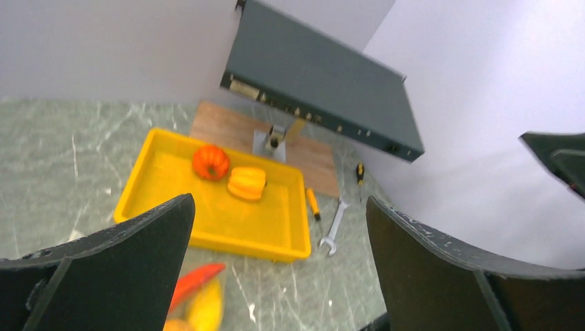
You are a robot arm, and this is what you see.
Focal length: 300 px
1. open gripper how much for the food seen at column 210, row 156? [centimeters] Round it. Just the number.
8
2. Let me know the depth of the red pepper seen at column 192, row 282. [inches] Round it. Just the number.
16
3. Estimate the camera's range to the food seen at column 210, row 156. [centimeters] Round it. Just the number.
65
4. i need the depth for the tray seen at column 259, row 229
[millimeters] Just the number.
670
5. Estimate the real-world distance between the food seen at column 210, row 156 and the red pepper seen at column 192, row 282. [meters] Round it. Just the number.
0.31
